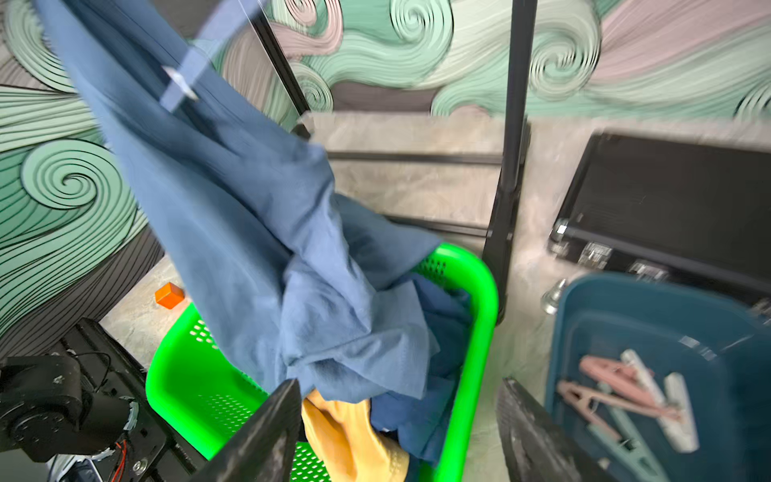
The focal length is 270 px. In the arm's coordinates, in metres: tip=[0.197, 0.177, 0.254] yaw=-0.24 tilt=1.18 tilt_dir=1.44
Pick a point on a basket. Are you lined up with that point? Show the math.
Basket: pixel (486, 313)
Spot straight below the gripper: (441, 444)
Gap right in the image ≈ 0.055 m
Gap up in the image ≈ 0.097 m
Image right, in the arm's axes = (cos(yaw), sin(yaw)) = (cos(-0.24), sin(-0.24)) = (0.971, -0.238)
Image up, in the arm's axes = (-sin(yaw), cos(yaw)) = (0.238, 0.971)
Move = gap right * image right + gap up * image up = 0.055 * (0.971, -0.238) + 0.097 * (0.238, 0.971) = (0.076, 0.081) m
Target = tip + move = (0.197, 0.177) + (0.076, 0.081) = (0.273, 0.258) m
Distance to move = sqrt(0.076^2 + 0.081^2) = 0.111 m
Lined up (within 0.02 m)? 0.111 >= 0.02, so no
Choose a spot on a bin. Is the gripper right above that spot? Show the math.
Bin: pixel (592, 291)
Spot straight below the gripper: (441, 444)
Gap right in the image ≈ 0.174 m
Gap up in the image ≈ 0.130 m
Image right, in the arm's axes = (cos(yaw), sin(yaw)) = (cos(-0.24), sin(-0.24)) = (0.971, -0.238)
Image up, in the arm's axes = (-sin(yaw), cos(yaw)) = (0.238, 0.971)
Move = gap right * image right + gap up * image up = 0.174 * (0.971, -0.238) + 0.130 * (0.238, 0.971) = (0.200, 0.085) m
Target = tip + move = (0.197, 0.177) + (0.200, 0.085) = (0.397, 0.262) m
Distance to move = sqrt(0.200^2 + 0.085^2) = 0.217 m
Lined up (within 0.02 m)? 0.217 >= 0.02, so no
